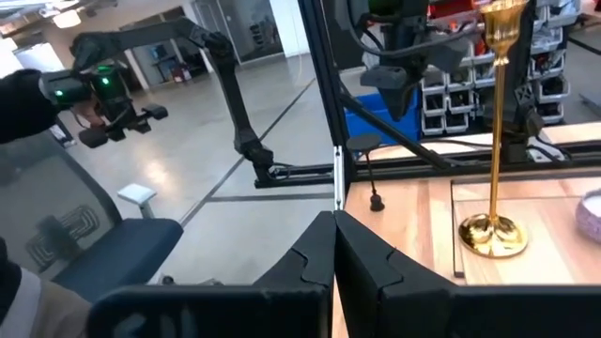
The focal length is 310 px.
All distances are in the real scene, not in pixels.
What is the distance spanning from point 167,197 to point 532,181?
9.510 ft

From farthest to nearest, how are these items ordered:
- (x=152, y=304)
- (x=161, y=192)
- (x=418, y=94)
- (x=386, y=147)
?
(x=161, y=192) → (x=418, y=94) → (x=386, y=147) → (x=152, y=304)

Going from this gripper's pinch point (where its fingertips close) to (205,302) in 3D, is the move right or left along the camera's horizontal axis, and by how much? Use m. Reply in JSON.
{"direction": "left", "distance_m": 0.021}

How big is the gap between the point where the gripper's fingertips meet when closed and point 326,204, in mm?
2051

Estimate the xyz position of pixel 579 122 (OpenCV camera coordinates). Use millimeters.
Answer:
(1920, -333, 2071)

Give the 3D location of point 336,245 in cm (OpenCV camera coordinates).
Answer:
(1.0, 2.1, 8.4)

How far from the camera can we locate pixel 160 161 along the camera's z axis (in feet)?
12.522

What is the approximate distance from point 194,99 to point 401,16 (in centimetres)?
590.1

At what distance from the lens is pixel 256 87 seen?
539.5cm

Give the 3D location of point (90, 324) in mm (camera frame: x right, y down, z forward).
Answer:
(-25, 18, 36)

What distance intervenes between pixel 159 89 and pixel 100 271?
5.613 meters

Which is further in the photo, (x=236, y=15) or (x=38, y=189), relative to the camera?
(x=236, y=15)

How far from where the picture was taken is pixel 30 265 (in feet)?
4.085

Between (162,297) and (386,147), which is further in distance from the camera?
(386,147)

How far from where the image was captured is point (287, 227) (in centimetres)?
203.2

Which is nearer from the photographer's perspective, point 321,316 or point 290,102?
point 321,316

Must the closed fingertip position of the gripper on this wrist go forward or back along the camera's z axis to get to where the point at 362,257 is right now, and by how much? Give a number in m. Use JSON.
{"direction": "back", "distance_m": 0.040}

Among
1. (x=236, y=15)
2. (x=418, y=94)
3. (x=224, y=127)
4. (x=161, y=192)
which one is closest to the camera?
(x=418, y=94)

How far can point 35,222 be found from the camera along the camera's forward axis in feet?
4.201

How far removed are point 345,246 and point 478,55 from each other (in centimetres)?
226.1

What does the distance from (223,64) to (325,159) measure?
1.980 m

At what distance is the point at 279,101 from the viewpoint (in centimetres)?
444.3

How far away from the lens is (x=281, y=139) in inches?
130.29

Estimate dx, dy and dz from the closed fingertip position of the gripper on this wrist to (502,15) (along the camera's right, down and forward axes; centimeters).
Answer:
(14.2, -13.6, 11.9)

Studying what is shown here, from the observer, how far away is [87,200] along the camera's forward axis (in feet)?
4.807

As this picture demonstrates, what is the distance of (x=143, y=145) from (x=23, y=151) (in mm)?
3531

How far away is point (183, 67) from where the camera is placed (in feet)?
19.405
